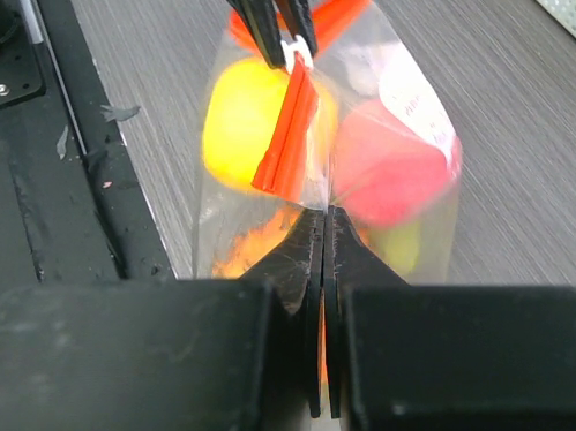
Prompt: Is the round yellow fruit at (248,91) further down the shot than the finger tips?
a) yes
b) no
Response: b) no

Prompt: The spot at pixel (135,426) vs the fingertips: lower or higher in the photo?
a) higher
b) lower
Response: b) lower

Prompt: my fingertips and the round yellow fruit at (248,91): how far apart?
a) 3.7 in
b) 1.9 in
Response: a) 3.7 in

